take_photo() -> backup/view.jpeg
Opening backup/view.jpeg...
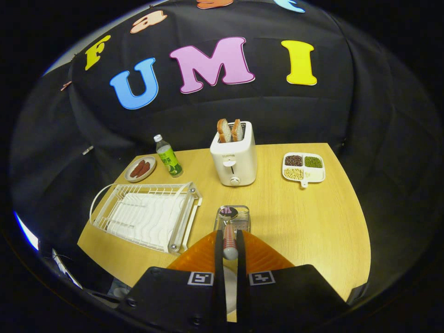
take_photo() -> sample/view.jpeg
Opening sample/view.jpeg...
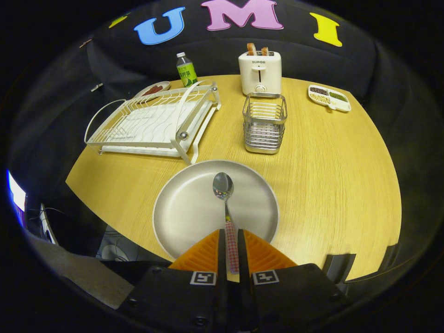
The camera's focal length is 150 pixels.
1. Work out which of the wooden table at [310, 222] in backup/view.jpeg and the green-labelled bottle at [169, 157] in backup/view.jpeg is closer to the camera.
That's the wooden table.
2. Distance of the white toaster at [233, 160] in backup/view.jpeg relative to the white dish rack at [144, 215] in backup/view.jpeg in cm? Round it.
Just about 38 centimetres.
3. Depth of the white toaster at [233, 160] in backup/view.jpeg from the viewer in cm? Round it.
Close to 42 centimetres.
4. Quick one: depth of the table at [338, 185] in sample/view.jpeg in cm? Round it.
Its depth is about 21 centimetres.
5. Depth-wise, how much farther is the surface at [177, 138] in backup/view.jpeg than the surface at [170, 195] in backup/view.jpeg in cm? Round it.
The surface at [177, 138] in backup/view.jpeg sits 30 centimetres further back.
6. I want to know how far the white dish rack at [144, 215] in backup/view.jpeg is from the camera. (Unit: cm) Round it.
46 centimetres.
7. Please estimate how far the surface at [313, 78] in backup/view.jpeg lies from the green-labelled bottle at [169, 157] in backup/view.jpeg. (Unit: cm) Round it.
They're about 74 centimetres apart.
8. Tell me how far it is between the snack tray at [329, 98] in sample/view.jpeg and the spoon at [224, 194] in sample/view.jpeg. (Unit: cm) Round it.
It comes to 48 centimetres.
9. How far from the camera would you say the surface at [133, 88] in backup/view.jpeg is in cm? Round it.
61 centimetres or so.
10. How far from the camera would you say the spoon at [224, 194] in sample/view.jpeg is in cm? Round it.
About 23 centimetres.
